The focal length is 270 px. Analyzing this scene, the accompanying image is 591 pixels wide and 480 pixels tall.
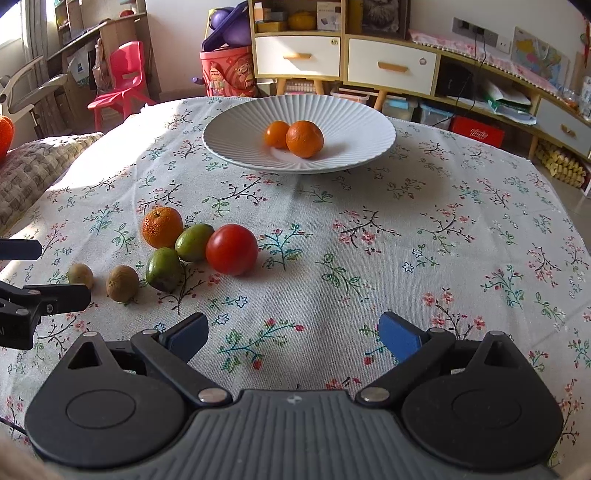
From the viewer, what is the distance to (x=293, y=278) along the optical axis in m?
0.19

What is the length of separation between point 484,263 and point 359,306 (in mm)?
124

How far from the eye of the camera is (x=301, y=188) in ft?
0.83

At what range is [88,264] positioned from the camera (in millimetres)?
199

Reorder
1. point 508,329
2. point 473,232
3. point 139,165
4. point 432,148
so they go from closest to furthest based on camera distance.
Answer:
point 508,329 < point 473,232 < point 139,165 < point 432,148

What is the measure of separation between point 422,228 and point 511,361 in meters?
0.18

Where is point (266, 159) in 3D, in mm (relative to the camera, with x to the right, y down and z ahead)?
(-28, -96, 276)

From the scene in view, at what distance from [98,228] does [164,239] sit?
10.3 cm

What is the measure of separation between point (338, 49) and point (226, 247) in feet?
3.51

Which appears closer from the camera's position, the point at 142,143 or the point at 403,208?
the point at 403,208

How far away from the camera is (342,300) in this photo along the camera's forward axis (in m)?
0.18

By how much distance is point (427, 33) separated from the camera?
0.81 m

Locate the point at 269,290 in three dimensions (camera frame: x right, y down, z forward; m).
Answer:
(-0.016, 0.026, 0.183)

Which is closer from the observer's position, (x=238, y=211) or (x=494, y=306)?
(x=494, y=306)

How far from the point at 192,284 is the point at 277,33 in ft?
3.66

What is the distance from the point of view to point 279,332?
161 millimetres

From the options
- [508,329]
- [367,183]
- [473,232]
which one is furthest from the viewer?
[367,183]

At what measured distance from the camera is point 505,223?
22.9 centimetres

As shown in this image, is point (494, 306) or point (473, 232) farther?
point (473, 232)

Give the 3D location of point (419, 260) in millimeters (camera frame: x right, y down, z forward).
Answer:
(98, 7, 198)

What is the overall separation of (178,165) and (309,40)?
947mm

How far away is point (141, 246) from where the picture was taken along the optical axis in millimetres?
214

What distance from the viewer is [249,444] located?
0.04 metres
